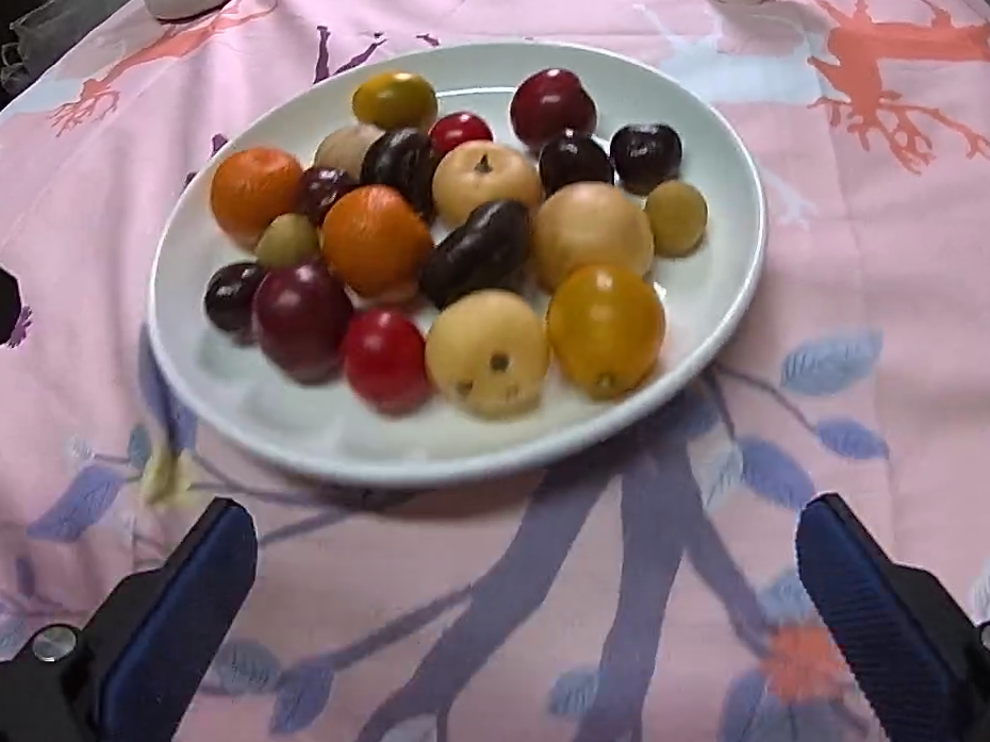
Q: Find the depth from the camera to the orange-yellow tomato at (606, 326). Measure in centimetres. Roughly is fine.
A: approximately 20 cm
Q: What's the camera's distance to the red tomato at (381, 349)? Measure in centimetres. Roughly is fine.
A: approximately 21 cm
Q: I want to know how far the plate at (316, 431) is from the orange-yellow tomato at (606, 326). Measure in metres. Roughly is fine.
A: approximately 0.10 m
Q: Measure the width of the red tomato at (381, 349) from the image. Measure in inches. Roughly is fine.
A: approximately 1 in
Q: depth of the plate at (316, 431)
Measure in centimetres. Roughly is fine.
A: approximately 22 cm
